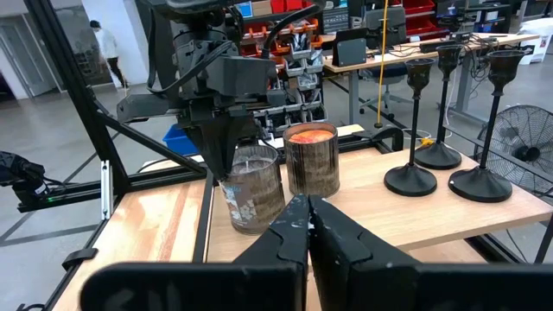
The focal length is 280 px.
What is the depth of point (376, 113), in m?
3.259
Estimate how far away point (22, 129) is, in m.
4.323
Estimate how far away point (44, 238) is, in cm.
201.0
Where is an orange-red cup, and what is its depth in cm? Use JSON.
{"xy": [312, 161], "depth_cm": 37.1}
